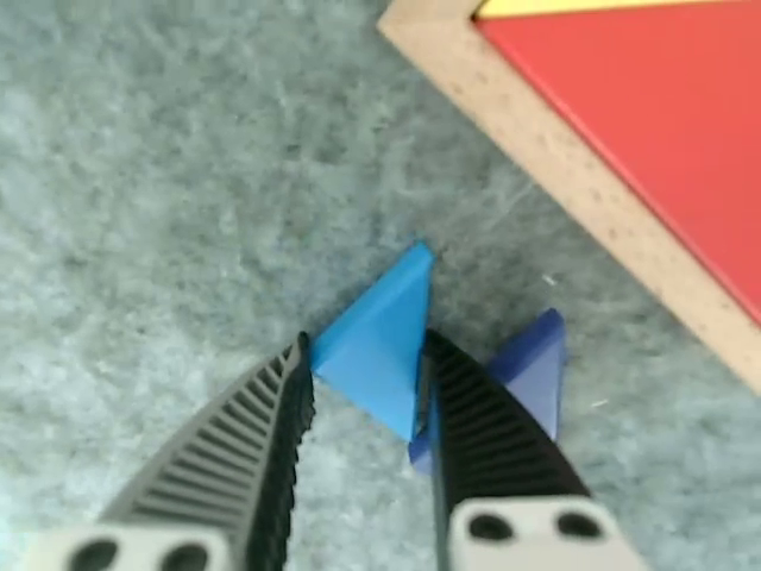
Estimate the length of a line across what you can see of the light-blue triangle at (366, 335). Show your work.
Actual size ≈ 2.1 cm
Opposite edges: (325, 331), (422, 342)
Apparent size = √((422 − 325)² + (342 − 331)²) = 98 px
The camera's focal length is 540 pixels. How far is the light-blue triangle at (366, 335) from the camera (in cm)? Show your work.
Depth = focal length × actual size / apparent size = 540 × 2.1 / 98 = 11.6 cm
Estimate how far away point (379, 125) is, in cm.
9.7
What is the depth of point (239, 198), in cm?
10.2
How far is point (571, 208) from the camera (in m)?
0.096
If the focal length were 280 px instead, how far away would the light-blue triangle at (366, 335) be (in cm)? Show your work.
Depth = focal length × actual size / apparent size = 280 × 2.1 / 98 = 6.0 cm
